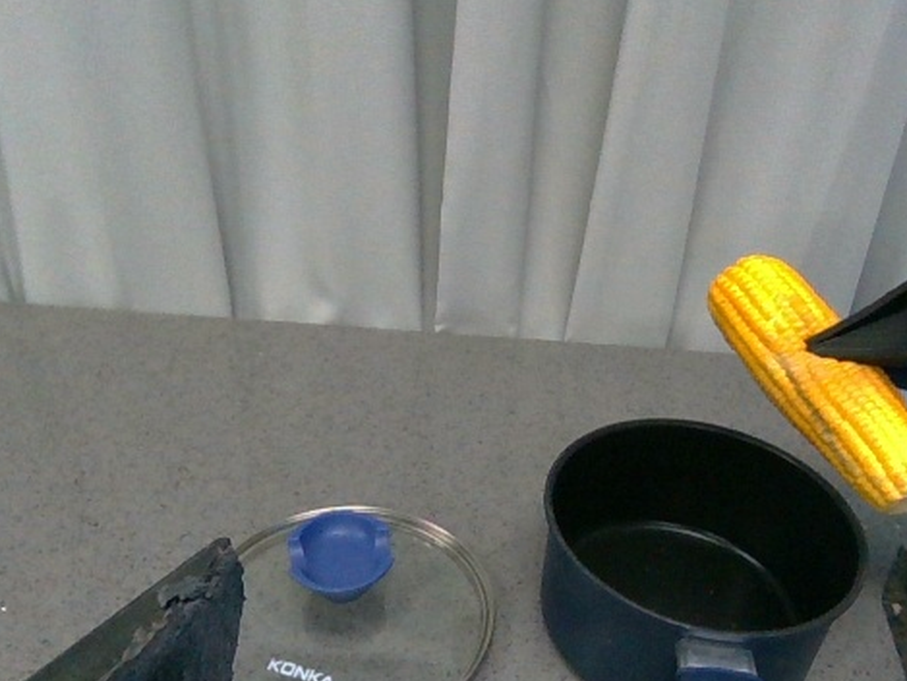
- Along the image's horizontal, which way should someone push the lid knob to move it toward the corn, left or right?
A: left B: right
- B: right
- Sorting the lid knob and the corn by pixel row counted from the top, largest first, which ends up first in the list: the lid knob or the corn?
A: the corn B: the lid knob
- B: the lid knob
- Held up as a printed transparency and seen from its reverse side, which side of the lid knob would the corn be on, right or left?
A: left B: right
- A: left
- In a NumPy image array indexed as img[row, col] with row 0 at the top, is the row index of the corn larger than that of the lid knob?
A: no B: yes
- A: no
- Should someone behind the camera, looking the same way, grab the pot at pixel (x=704, y=563) with their left or right hand to avoid reaching across their body?
A: left B: right
- B: right
